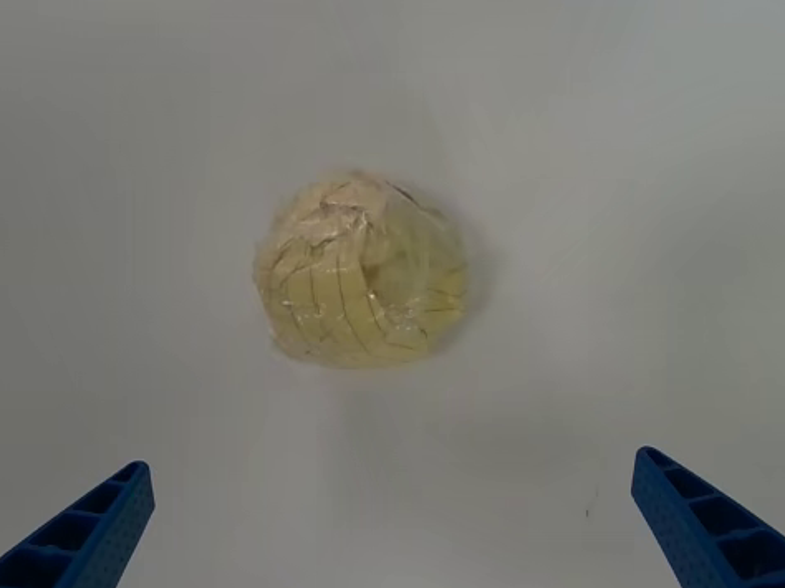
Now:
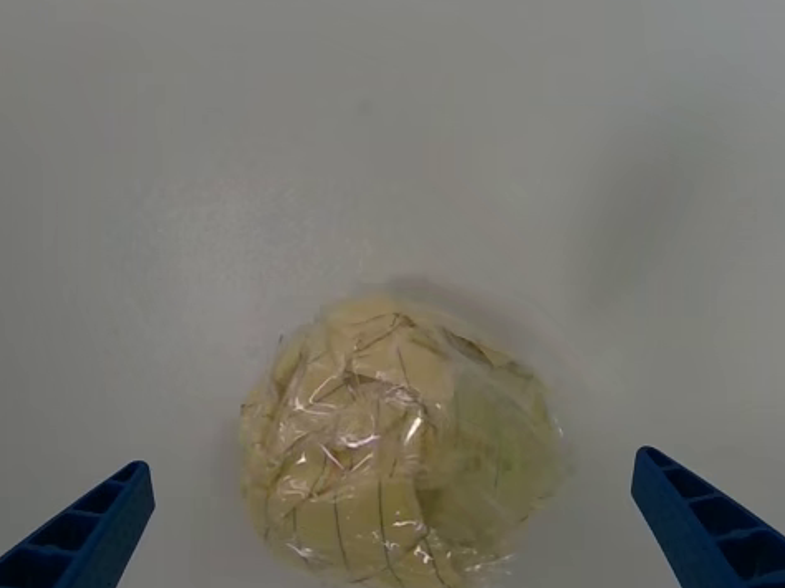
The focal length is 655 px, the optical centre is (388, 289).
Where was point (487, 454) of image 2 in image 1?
[407, 246]
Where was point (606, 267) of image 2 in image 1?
[515, 163]
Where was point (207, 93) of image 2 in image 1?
[235, 46]
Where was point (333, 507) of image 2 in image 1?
[309, 276]
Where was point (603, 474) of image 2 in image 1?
[515, 312]
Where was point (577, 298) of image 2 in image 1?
[494, 186]
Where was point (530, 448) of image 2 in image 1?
[438, 248]
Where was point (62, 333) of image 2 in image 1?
[131, 215]
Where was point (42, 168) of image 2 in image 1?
[120, 100]
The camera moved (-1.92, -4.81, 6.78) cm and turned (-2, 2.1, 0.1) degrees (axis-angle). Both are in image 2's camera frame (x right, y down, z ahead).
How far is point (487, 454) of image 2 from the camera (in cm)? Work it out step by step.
In image 1: (407, 246)
Lens distortion: small
Without the rotation = (407, 246) rotated by (2, -2.1, -0.1) degrees = (383, 223)
Disparity in y = 223 - 454 = -231 px
Pixels from centre = 223 - 289 = -66 px
Depth = (focal length * move down - pixels from centre * move ahead) / disparity = (655 * (-4.81) - (-66) * 6.78) / (-231) = (-3150.55 - (-447.48)) / (-231) = -2703.07 / (-231) = 11.7 cm
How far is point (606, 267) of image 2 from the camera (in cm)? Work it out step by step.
In image 1: (515, 163)
Lens distortion: small
Without the rotation = (515, 163) rotated by (2, -2.1, -0.1) degrees = (491, 140)
Disparity in y = 140 - 267 = -127 px
Pixels from centre = 140 - 289 = -149 px
Depth = (focal length * move down - pixels from centre * move ahead) / disparity = (655 * (-4.81) - (-149) * 6.78) / (-127) = (-3150.55 - (-1010.22)) / (-127) = -2140.33 / (-127) = 16.9 cm
